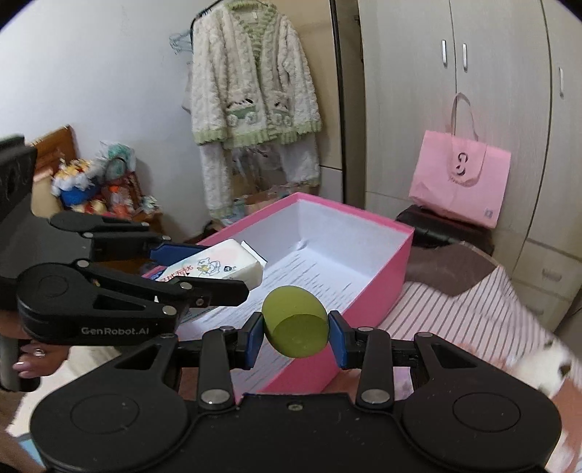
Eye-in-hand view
Tell me how far into the scene the point at x=200, y=174 sits, measured from the camera. The point at x=200, y=174 sits about 1.565 m away.
How far off is the point at x=413, y=209 from whoever took this picture? The point at x=413, y=209 sits about 0.905 m away.
How far does the point at x=153, y=333 lie from the point of view of this shot? It's 0.108 m away.
Is the camera more than 0.08 m away from the point at x=311, y=301? yes
